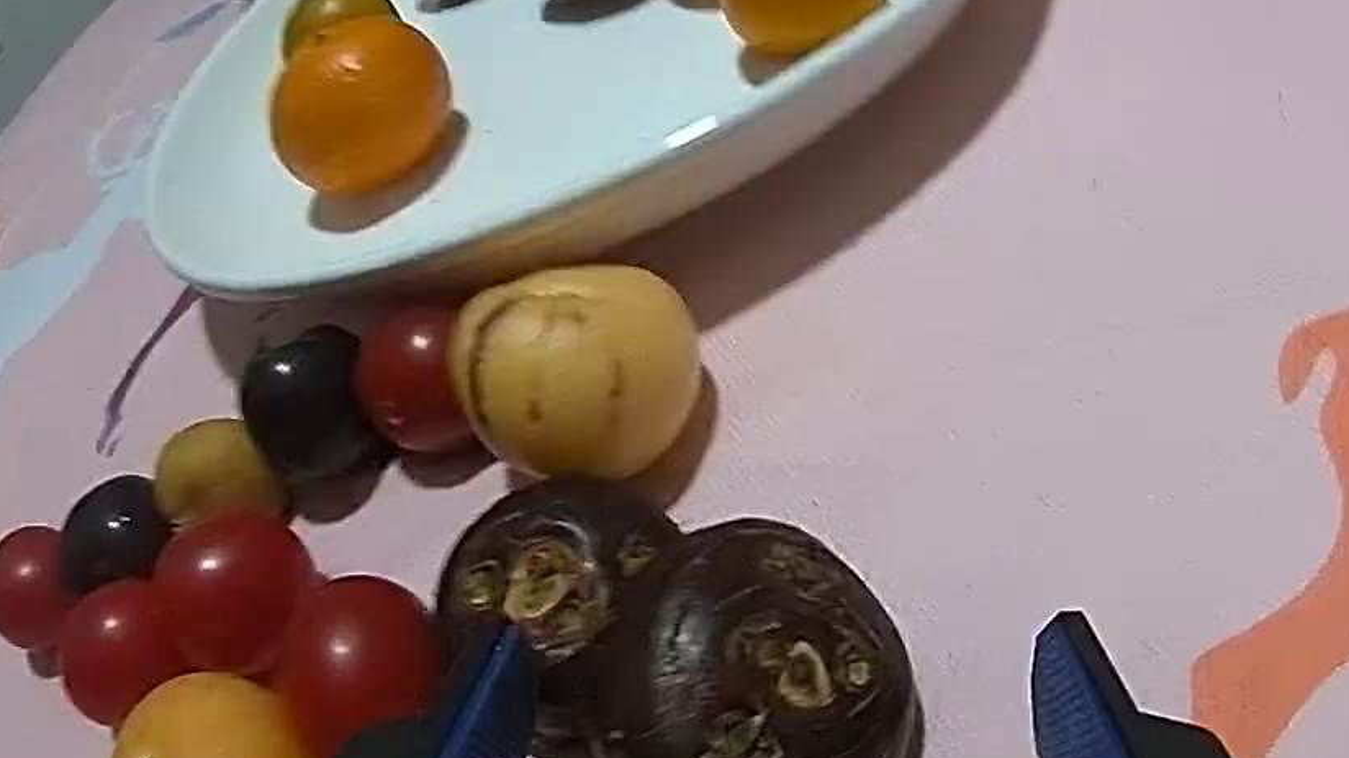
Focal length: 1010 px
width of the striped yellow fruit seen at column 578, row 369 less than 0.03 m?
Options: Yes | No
No
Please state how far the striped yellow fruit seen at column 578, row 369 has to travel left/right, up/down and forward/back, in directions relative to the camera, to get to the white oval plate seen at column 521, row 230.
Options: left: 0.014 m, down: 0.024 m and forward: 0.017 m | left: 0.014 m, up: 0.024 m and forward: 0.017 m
left: 0.014 m, up: 0.024 m and forward: 0.017 m
